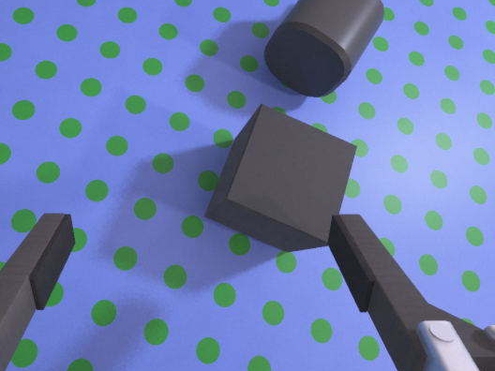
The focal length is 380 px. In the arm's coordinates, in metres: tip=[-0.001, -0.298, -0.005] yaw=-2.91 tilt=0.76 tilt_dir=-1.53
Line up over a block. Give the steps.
Block: pixel (282, 182)
Going straight down, the gripper lands at: (182, 241)
Offset right in the picture ≈ 0.031 m
Offset up in the picture ≈ 0.018 m
Picture right, in the arm's axes = (cos(yaw), sin(yaw)) = (cos(-2.91), sin(-2.91)) = (-0.973, -0.230)
Picture up, in the arm's axes = (-sin(yaw), cos(yaw)) = (0.230, -0.973)
Move = offset right × picture right + offset up × picture up = 0.031 × (-0.973, -0.230) + 0.018 × (0.230, -0.973) = (-0.026, -0.025) m
Goal = tip + move = (-0.001, -0.298) + (-0.026, -0.025) = (-0.027, -0.323) m
Distance to move = √((-0.026)² + (-0.025)²) = 0.036 m
Lined up already (within 0.02 m)? 0.036 ≥ 0.02, so no
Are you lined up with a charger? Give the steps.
Charger: pixel (324, 34)
Going straight down, the gripper lands at: (182, 241)
Offset right in the picture ≈ 0.053 m
Offset up in the picture ≈ 0.082 m
Picture right, in the arm's axes = (cos(yaw), sin(yaw)) = (cos(-2.91), sin(-2.91)) = (-0.973, -0.230)
Picture up, in the arm's axes = (-sin(yaw), cos(yaw)) = (0.230, -0.973)
Move = offset right × picture right + offset up × picture up = 0.053 × (-0.973, -0.230) + 0.082 × (0.230, -0.973) = (-0.033, -0.092) m
Goal = tip + move = (-0.001, -0.298) + (-0.033, -0.092) = (-0.034, -0.390) m
Distance to move = √((-0.033)² + (-0.092)²) = 0.098 m
Lined up (within 0.02 m)? 0.098 ≥ 0.02, so no
